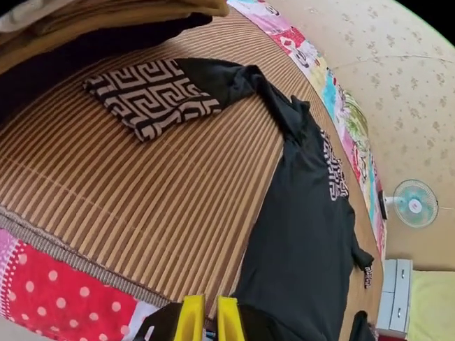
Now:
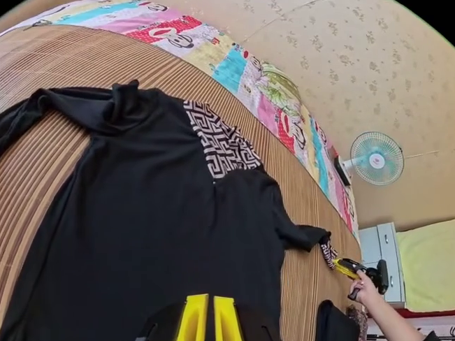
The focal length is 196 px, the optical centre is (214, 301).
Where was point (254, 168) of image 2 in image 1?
[344, 196]
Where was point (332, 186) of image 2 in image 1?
[375, 217]
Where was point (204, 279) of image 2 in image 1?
[324, 271]
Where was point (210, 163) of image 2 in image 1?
[331, 187]
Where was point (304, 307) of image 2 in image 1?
[348, 313]
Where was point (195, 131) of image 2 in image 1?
[326, 158]
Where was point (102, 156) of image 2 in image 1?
[293, 159]
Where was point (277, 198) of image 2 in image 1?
[353, 224]
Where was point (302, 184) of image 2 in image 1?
[362, 215]
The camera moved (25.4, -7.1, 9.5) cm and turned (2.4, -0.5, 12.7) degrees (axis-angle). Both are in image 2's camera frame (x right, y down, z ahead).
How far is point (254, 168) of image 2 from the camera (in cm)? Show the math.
Match in image 1: (344, 196)
Lens distortion: too large to triangulate
Depth by eye: about 43.8 cm
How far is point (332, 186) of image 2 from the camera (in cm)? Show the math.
Match in image 1: (375, 217)
Lens distortion: too large to triangulate
Depth by eye: about 86.8 cm
